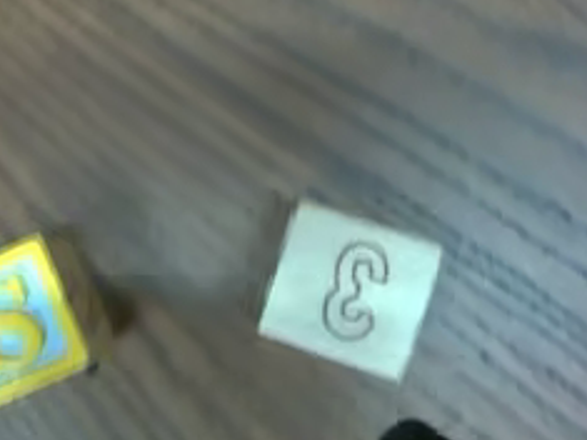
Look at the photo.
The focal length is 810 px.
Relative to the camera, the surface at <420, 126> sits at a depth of 0.205 meters.
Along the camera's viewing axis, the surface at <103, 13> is 0.202 meters out.
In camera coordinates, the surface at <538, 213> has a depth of 0.205 meters.
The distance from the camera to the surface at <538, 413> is 0.205 meters.
